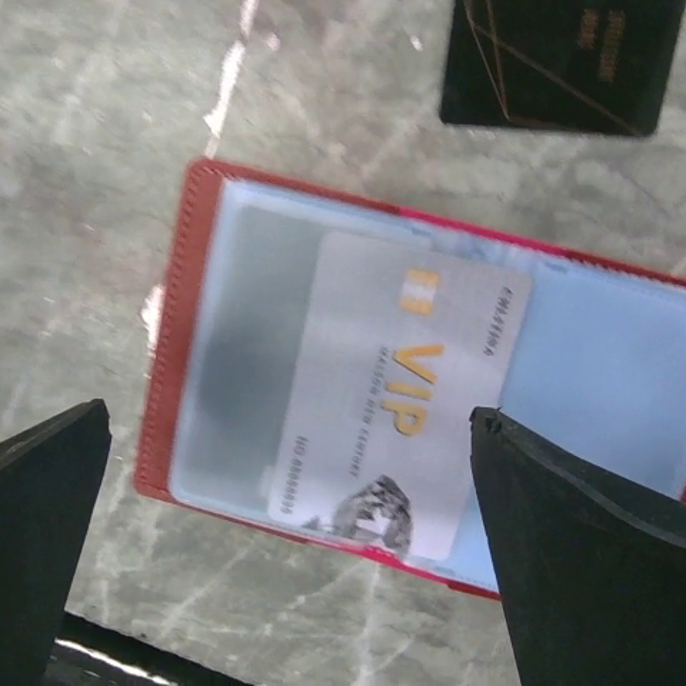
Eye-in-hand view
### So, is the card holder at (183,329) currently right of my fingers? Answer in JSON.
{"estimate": false}

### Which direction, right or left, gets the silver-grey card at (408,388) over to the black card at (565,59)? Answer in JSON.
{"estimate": "right"}

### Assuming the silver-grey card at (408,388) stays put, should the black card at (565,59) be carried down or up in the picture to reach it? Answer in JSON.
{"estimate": "down"}

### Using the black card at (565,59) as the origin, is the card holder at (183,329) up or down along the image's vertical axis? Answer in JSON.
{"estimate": "down"}

